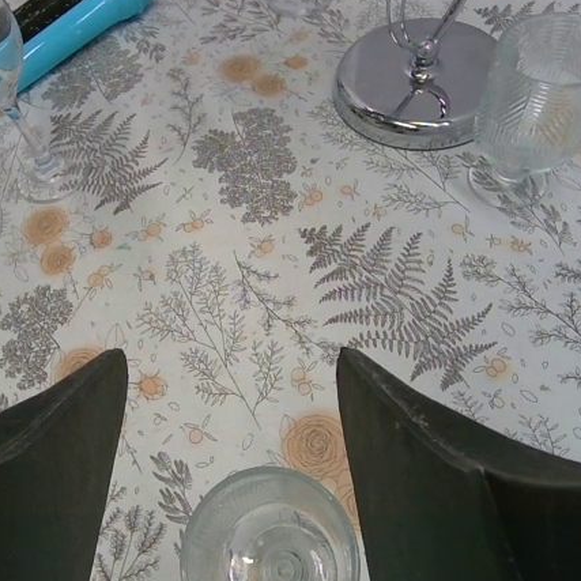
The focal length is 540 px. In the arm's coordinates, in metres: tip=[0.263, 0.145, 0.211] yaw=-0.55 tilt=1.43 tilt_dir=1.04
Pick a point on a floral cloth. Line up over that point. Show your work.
Floral cloth: pixel (242, 238)
Going straight down, the gripper lands at: (282, 500)
Offset right in the image ≈ -0.022 m
Offset up in the image ≈ 0.191 m
Image right, in the arm's axes = (cos(yaw), sin(yaw)) = (cos(-0.55), sin(-0.55)) = (0.853, -0.523)
Image up, in the arm's axes = (-sin(yaw), cos(yaw)) = (0.523, 0.853)
Move = offset right * image right + offset up * image up = -0.022 * (0.853, -0.523) + 0.191 * (0.523, 0.853) = (0.081, 0.174) m
Goal = tip + move = (0.263, 0.145) + (0.081, 0.174) = (0.344, 0.319) m
Distance to move = sqrt(0.081^2 + 0.174^2) = 0.192 m
Already lined up (within 0.02 m)? 0.192 >= 0.02, so no
